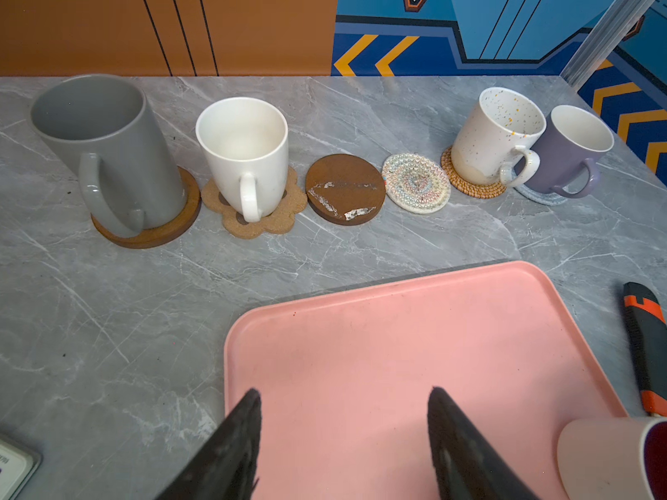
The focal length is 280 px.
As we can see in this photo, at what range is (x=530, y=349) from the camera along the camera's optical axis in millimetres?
305

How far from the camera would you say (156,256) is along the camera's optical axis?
1.027ft

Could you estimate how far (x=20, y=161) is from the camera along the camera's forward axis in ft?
1.150

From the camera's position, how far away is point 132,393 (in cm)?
25.3

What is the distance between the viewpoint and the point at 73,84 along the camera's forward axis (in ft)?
0.806

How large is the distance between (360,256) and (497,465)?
0.922 feet

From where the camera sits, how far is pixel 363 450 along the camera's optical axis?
0.247 m

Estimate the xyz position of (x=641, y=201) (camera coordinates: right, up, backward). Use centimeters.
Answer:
(51.9, 7.7, -44.8)

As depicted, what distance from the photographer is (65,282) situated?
11.46 inches

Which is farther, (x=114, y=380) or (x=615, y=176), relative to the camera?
(x=615, y=176)

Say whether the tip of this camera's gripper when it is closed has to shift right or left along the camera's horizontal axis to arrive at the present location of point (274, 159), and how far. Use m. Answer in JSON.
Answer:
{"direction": "left", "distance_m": 0.057}

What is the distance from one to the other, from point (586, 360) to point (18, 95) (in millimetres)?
785

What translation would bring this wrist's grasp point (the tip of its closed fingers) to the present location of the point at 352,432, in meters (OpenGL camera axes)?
(0.014, -0.103, -0.158)

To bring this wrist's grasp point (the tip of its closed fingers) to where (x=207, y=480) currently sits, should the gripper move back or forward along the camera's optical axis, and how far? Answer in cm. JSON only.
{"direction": "back", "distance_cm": 3.3}

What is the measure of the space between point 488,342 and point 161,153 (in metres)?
0.378

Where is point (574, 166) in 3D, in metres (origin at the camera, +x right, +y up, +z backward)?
(0.324, 0.105, -0.361)

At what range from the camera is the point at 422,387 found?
0.275m

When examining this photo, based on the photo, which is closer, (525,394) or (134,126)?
(134,126)

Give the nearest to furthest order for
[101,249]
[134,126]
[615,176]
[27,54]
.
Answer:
[134,126]
[101,249]
[27,54]
[615,176]

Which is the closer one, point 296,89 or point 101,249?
point 101,249

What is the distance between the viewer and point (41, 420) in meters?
0.239

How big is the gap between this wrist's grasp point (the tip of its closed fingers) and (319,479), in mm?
190

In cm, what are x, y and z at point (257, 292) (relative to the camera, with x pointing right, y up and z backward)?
(-8.2, -4.2, -30.6)

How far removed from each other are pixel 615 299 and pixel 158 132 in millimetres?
560

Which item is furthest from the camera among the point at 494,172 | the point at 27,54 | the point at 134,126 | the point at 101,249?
the point at 27,54

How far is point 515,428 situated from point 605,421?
7.3 centimetres

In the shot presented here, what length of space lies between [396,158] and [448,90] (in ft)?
0.781
